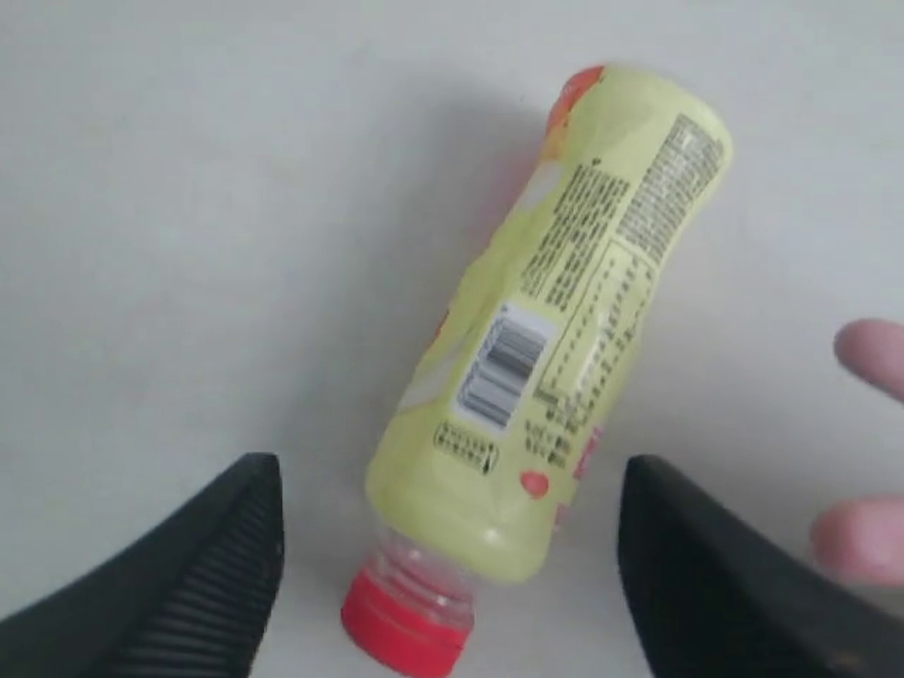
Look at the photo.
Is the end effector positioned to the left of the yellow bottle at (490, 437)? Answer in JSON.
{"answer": true}
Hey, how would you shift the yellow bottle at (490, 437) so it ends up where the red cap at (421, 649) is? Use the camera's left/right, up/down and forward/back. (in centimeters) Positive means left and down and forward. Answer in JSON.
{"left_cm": 2.1, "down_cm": 6.3, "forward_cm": -0.1}
